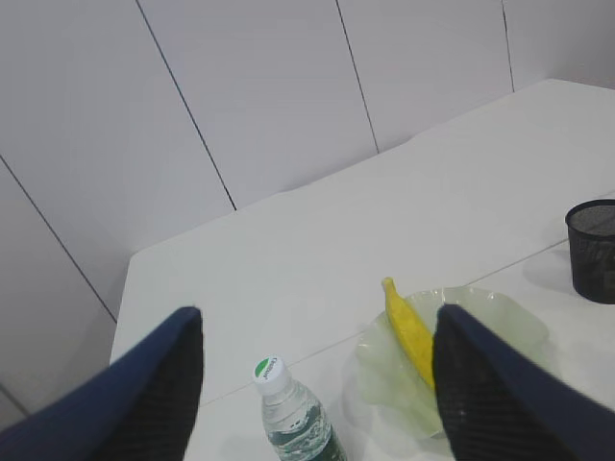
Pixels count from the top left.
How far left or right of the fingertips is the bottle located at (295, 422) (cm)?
Left: 1.6 cm.
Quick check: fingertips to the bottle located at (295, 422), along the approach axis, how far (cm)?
23.4 cm.
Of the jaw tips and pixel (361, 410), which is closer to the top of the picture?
The jaw tips.
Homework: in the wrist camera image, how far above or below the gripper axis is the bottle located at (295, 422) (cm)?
Down: 25.6 cm.
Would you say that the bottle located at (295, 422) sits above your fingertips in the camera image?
No.
